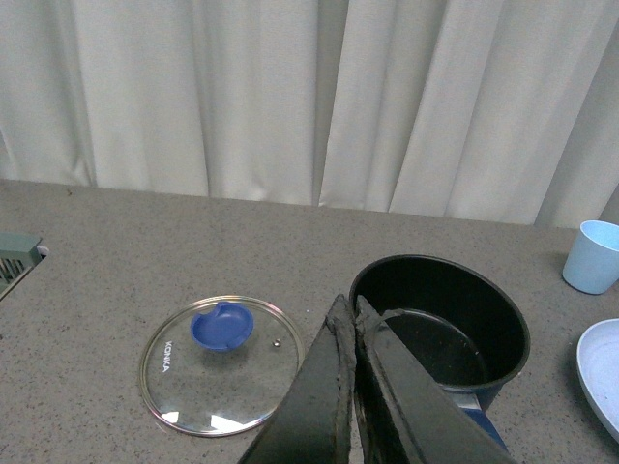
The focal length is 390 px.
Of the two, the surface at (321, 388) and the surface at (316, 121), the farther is the surface at (316, 121).
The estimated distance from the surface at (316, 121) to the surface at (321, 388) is 58.4 centimetres.
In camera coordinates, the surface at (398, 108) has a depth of 59.2 centimetres.
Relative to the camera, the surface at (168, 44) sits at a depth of 55.1 centimetres.
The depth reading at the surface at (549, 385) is 41.4 centimetres.
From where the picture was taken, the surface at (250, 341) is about 42.9 centimetres away.
